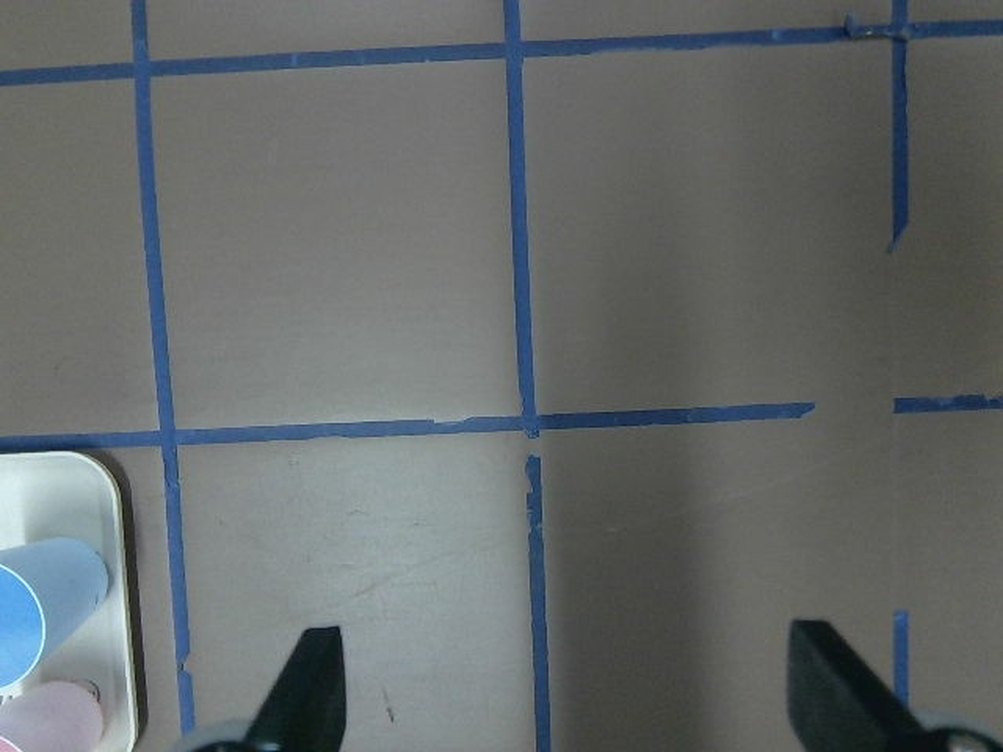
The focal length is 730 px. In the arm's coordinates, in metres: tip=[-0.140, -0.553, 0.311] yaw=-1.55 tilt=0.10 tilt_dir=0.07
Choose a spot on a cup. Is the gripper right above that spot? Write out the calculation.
Cup: pixel (54, 580)
Going straight down, the gripper lands at: (531, 457)
Offset right in the image ≈ -0.283 m
Offset up in the image ≈ -0.061 m
Image right, in the arm's axes = (cos(yaw), sin(yaw)) = (cos(-1.55), sin(-1.55)) = (0.021, -1.000)
Image up, in the arm's axes = (-sin(yaw), cos(yaw)) = (1.000, 0.021)
Move = offset right × image right + offset up × image up = -0.283 × (0.021, -1.000) + (-0.061) × (1.000, 0.021) = (-0.067, 0.282) m
Goal = tip + move = (-0.140, -0.553) + (-0.067, 0.282) = (-0.207, -0.271) m
Distance to move = √((-0.067)² + 0.282²) = 0.290 m
Lined up (within 0.02 m)? 0.290 ≥ 0.02, so no
